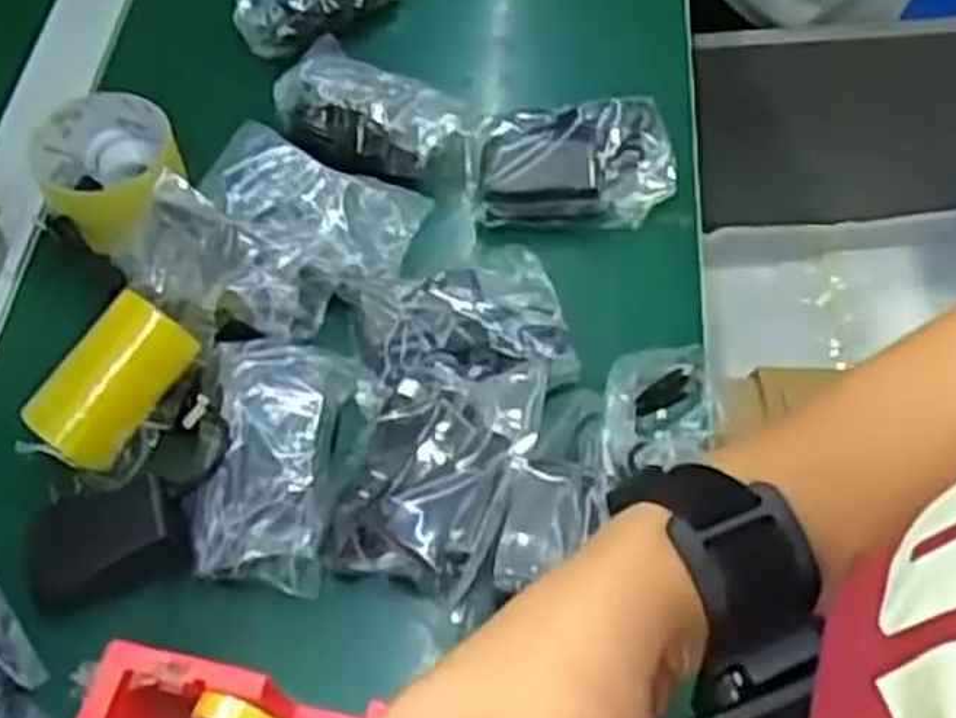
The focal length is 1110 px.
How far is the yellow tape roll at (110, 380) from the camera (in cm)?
56.4
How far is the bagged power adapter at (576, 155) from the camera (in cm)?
68.7
